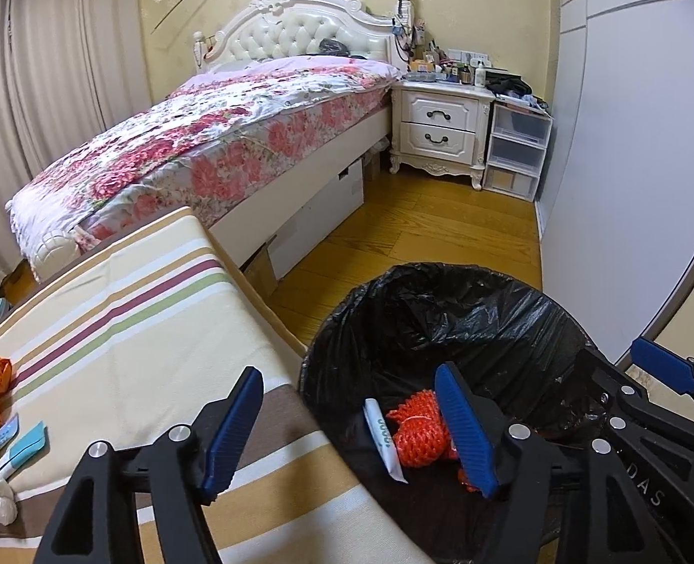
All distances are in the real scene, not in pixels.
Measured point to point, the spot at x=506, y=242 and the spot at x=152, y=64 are 11.0 feet apart.
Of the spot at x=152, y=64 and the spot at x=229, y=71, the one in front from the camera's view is the spot at x=229, y=71.
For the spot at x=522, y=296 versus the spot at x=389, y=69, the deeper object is the spot at x=389, y=69.
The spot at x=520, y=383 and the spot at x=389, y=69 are 5.0 feet apart.
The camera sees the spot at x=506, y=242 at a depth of 4.0 feet.
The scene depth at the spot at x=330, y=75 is 3.5 feet.
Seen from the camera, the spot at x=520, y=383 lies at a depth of 0.9 feet.
